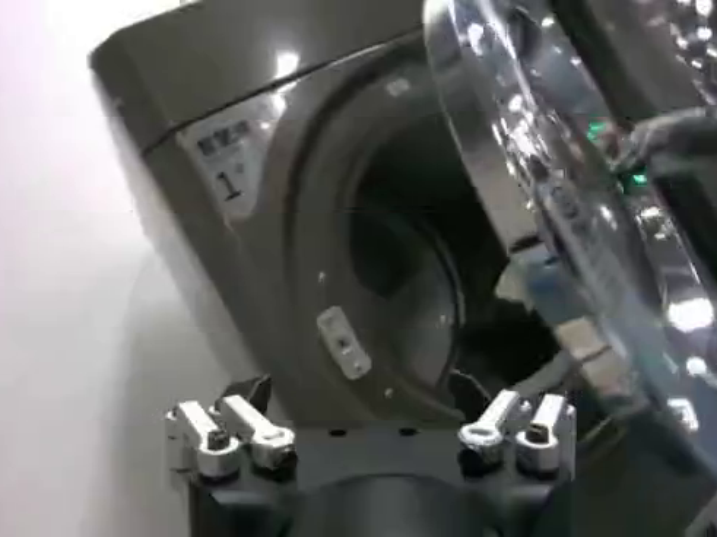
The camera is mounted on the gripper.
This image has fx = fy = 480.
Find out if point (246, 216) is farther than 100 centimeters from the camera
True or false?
false
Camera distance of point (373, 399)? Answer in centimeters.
53.2 centimeters
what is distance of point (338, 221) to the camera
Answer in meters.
0.578 meters
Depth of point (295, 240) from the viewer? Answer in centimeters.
55.0 centimeters
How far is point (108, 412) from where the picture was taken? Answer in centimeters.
104.1 centimeters
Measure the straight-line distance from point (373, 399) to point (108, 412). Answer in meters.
0.782 meters
